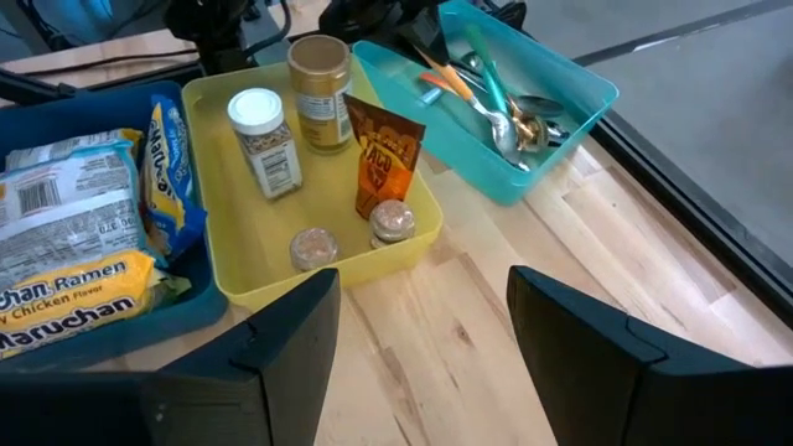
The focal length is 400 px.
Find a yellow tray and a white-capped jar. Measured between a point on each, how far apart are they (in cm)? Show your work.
Yellow tray: pixel (254, 223), depth ≈ 40.1 cm
White-capped jar: pixel (254, 110), depth ≈ 33.4 cm
Offset across the image ≈ 9.7 cm
Depth offset = 40.1 - 33.4 = 6.7 cm
Total distance = √(offset across the image² + depth offset²) = √(9.7² + 6.7²) = 11.8 cm
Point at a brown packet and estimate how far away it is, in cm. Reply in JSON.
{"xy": [389, 135], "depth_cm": 33.3}
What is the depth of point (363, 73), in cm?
42.8
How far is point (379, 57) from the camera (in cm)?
51.7
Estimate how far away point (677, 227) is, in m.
0.426
